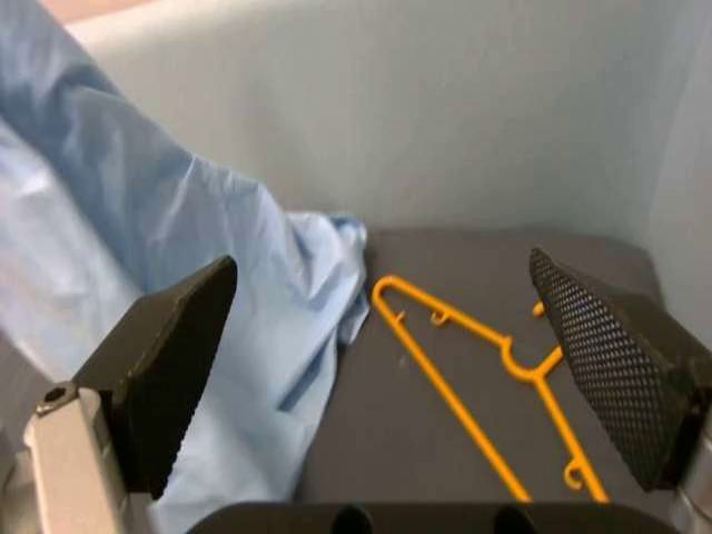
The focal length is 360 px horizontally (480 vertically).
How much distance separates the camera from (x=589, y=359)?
3.68 inches

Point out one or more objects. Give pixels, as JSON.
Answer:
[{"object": "hanger", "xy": [481, 379]}, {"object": "shirt", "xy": [167, 256]}]

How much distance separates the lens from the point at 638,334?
0.08 m

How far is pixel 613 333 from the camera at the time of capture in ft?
0.28

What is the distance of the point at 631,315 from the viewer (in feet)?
0.28

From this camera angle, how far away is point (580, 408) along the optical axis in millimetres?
422

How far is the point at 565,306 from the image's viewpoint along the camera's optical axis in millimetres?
103

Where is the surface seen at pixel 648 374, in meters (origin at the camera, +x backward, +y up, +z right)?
(-0.076, -0.017, 0.063)

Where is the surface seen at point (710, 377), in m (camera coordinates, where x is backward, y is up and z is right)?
(-0.070, -0.016, 0.070)

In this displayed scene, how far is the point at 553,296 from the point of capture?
109mm

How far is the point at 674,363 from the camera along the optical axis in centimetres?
7.2
